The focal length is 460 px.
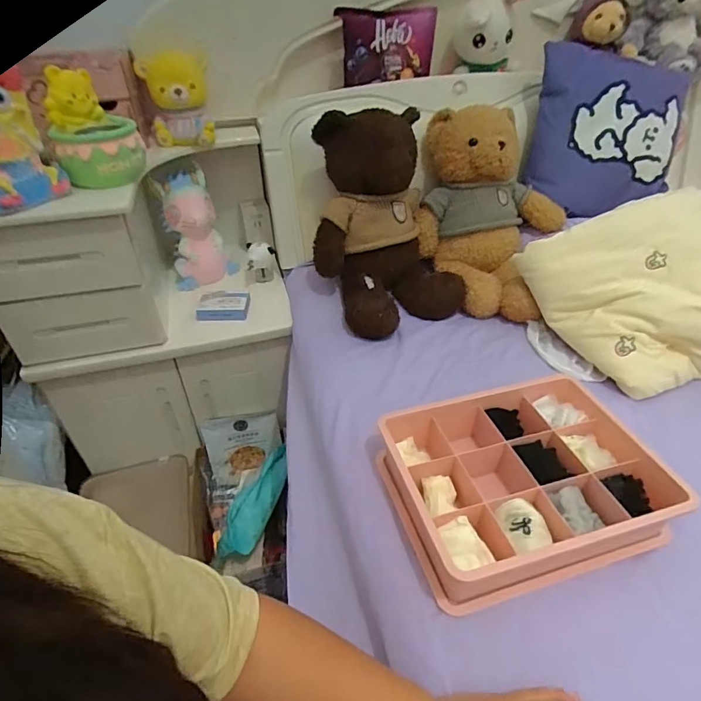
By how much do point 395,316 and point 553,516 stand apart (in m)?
0.403

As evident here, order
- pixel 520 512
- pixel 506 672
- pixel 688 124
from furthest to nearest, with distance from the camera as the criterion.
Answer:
pixel 688 124 → pixel 520 512 → pixel 506 672

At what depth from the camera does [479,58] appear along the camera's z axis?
1001 millimetres

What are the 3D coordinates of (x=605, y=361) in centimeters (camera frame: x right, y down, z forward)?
(40.9, 1.7, 74.1)

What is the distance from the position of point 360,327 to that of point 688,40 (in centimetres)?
114.4

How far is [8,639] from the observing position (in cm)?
19.1

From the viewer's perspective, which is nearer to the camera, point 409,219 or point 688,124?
point 409,219

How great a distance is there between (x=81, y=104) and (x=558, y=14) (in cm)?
103.1

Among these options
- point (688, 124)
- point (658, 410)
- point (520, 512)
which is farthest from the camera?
point (688, 124)

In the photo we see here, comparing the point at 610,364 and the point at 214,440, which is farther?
the point at 214,440

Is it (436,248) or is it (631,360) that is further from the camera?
(436,248)

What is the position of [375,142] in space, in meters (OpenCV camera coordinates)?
(0.047, -0.383, 0.851)

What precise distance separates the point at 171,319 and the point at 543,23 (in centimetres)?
105.8

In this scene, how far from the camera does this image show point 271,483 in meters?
0.984

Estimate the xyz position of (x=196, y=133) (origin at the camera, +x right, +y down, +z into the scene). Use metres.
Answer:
(-0.299, -0.419, 0.893)

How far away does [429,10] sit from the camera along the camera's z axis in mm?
955

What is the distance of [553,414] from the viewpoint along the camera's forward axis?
64.2cm

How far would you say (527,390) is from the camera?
64.7 cm

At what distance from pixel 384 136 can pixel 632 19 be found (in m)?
0.740

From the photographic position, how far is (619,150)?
0.961 m

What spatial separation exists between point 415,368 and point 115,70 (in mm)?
750

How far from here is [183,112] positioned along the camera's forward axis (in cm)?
88.4

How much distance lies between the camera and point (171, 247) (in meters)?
1.025
